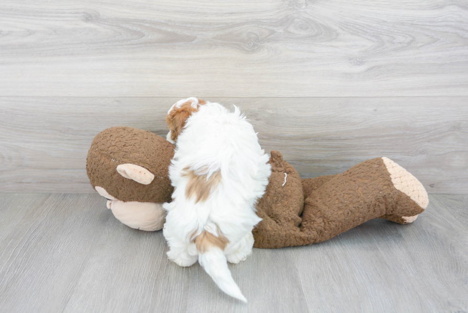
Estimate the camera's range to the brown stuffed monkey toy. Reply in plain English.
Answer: The camera is 63.7 centimetres from the brown stuffed monkey toy.
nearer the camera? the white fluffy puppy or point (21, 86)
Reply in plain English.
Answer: Going with the white fluffy puppy.
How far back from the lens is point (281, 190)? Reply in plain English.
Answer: The camera is 64.3 centimetres from point (281, 190).
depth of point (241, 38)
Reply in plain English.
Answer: About 67.1 centimetres.
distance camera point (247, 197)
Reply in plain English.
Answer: Its depth is about 56.2 centimetres.
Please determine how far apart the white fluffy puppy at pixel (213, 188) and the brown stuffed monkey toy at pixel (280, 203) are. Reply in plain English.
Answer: approx 14.2 centimetres
